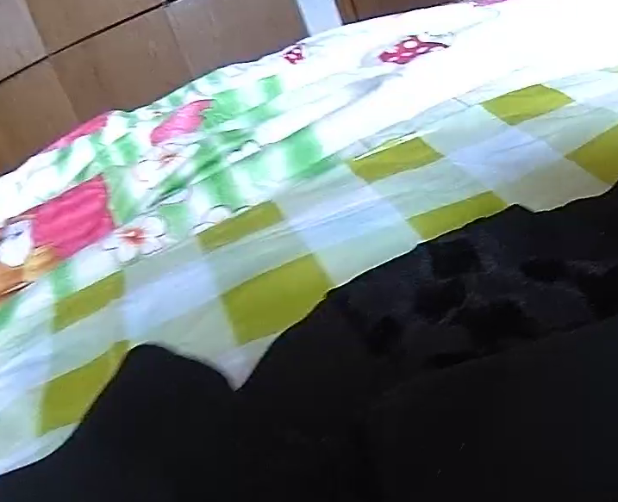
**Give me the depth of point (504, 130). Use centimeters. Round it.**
42 centimeters

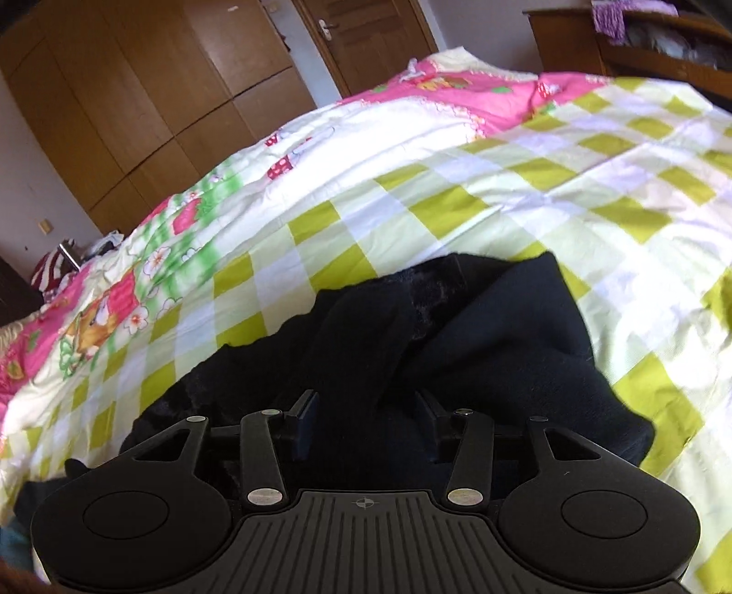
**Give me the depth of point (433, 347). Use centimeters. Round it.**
16 centimeters

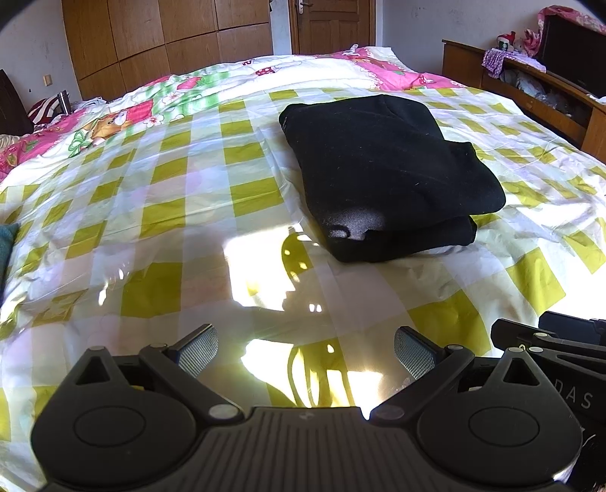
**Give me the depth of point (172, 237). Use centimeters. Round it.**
26 centimeters

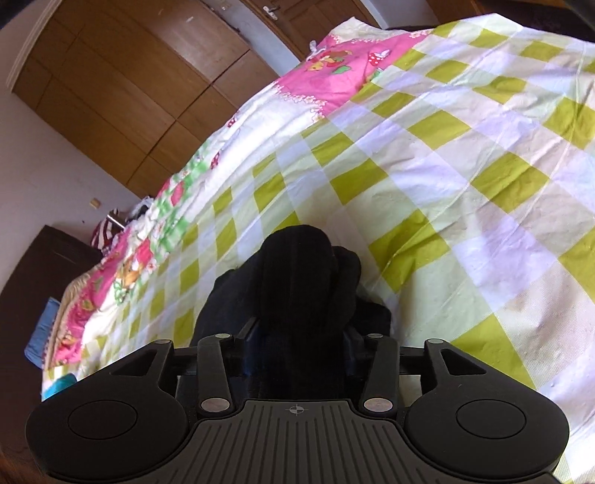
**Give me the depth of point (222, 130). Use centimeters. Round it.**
101 centimeters

